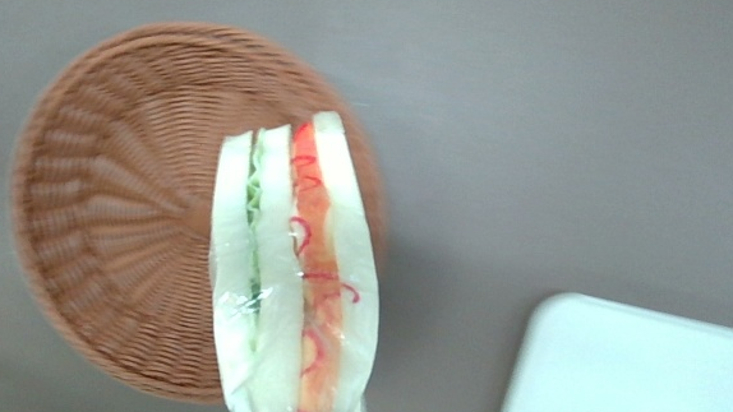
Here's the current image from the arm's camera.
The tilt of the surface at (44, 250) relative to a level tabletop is 59°.
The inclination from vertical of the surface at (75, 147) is 31°.
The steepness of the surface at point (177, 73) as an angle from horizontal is 62°.
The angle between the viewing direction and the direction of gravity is 6°.
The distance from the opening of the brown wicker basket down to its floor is 47 mm.
